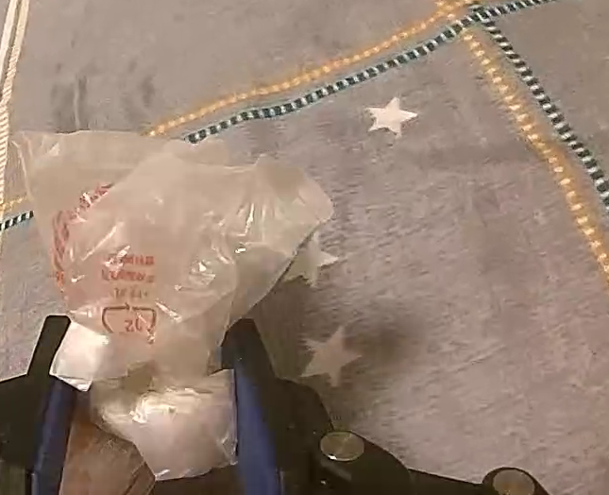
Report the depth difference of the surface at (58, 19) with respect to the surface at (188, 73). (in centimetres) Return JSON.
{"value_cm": 5.2}
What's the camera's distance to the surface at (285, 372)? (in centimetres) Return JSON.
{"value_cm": 15.8}
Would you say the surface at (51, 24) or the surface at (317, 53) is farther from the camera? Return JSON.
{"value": "surface at (51, 24)"}
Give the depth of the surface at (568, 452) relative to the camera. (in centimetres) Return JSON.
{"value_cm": 12.9}
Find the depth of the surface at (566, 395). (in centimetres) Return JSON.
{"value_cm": 13.6}
